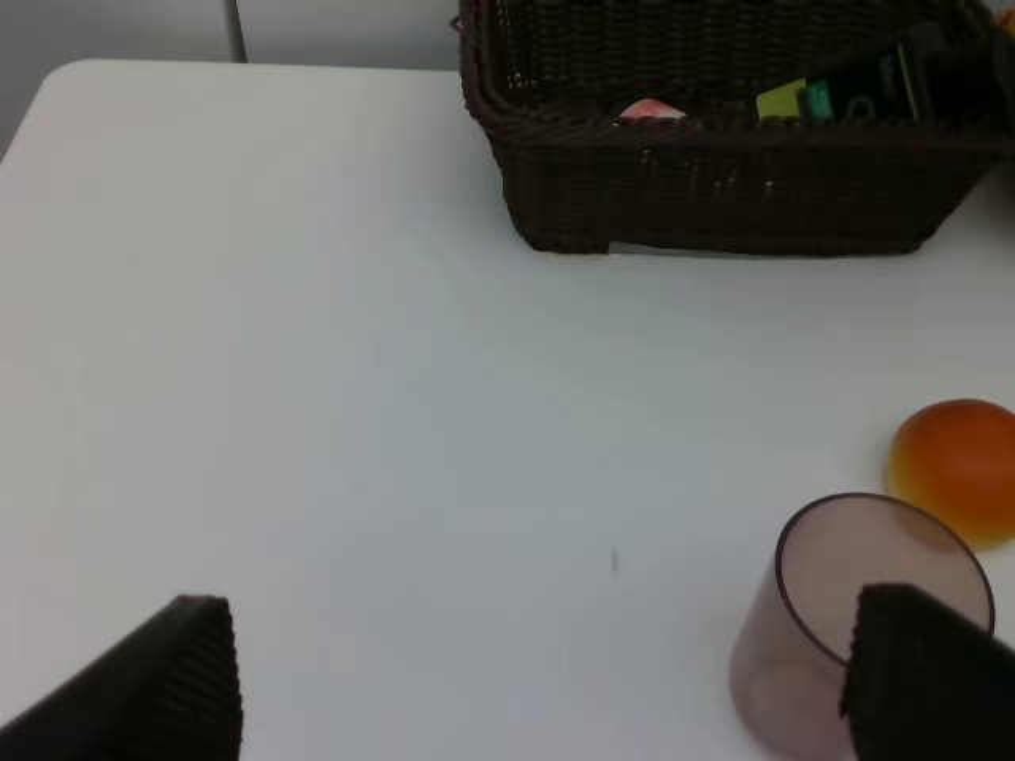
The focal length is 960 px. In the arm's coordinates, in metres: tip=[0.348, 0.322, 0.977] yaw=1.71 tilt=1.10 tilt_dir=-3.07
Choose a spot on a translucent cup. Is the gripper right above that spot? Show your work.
Translucent cup: at (847, 543)
Going straight down, the gripper lands: below the image
Error right in the image ~ 0.134 m
Error up in the image ~ 0.118 m
Image right, in the arm's axes = (cos(yaw), sin(yaw)) = (cos(1.71), sin(1.71)) = (-0.139, 0.990)
Image up, in the arm's axes = (-sin(yaw), cos(yaw)) = (-0.990, -0.139)
Move = error right * image right + error up * image up = 0.134 * (-0.139, 0.990) + 0.118 * (-0.990, -0.139) = (-0.135, 0.116) m
Goal = tip + move = (0.348, 0.322) + (-0.135, 0.116) = (0.213, 0.438) m
Distance to move = sqrt((-0.135)**2 + 0.116**2) = 0.178 m
Lined up (within 0.02 m)? 0.178 >= 0.02, so no
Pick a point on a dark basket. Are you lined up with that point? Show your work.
Dark basket: at (723, 181)
Going straight down, the gripper lands: below the image
Error right in the image ~ 0.130 m
Error up in the image ~ 0.341 m
Image right, in the arm's axes = (cos(yaw), sin(yaw)) = (cos(1.71), sin(1.71)) = (-0.139, 0.990)
Image up, in the arm's axes = (-sin(yaw), cos(yaw)) = (-0.990, -0.139)
Move = error right * image right + error up * image up = 0.130 * (-0.139, 0.990) + 0.341 * (-0.990, -0.139) = (-0.356, 0.081) m
Goal = tip + move = (0.348, 0.322) + (-0.356, 0.081) = (-0.008, 0.403) m
Distance to move = sqrt((-0.356)**2 + 0.081**2) = 0.365 m
Lined up (within 0.02 m)? 0.365 >= 0.02, so no
